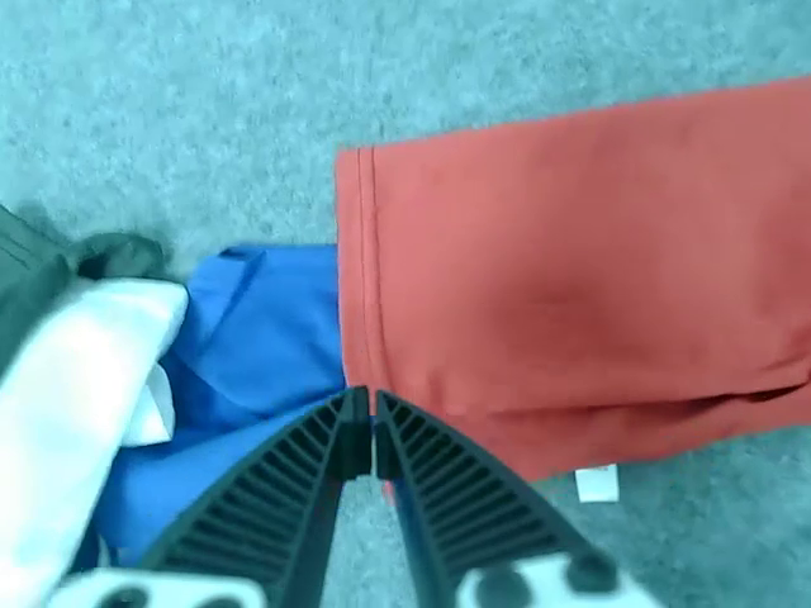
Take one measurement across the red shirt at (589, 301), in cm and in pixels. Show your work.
Actual span ≈ 15.2 cm
Edges: (561, 117), (614, 461)
Apparent span = √((614 - 561)² + (461 - 117)²) = 348 px
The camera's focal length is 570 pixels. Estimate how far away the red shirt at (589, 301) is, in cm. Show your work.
Depth = focal length × actual span / apparent span = 570 × 15.2 / 348 = 24.9 cm
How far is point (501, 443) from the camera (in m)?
0.226
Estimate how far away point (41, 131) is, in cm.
33.0
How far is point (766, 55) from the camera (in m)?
0.261
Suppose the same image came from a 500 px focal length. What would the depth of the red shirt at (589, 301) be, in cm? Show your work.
Depth = focal length × actual span / apparent span = 500 × 15.2 / 348 = 21.8 cm
